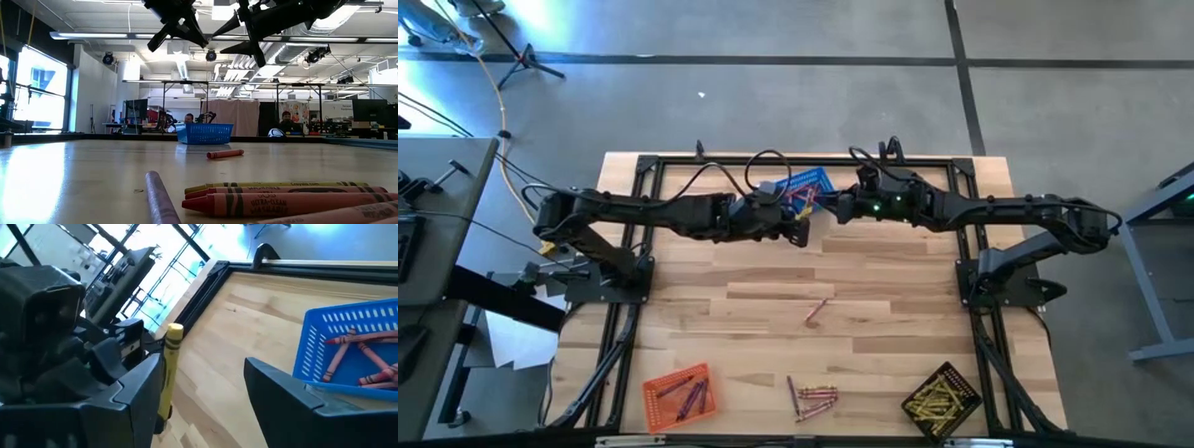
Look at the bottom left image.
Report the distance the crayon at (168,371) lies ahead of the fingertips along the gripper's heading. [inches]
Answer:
0.4 in
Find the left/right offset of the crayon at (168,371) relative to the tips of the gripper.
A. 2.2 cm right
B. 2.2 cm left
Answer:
B. 2.2 cm left
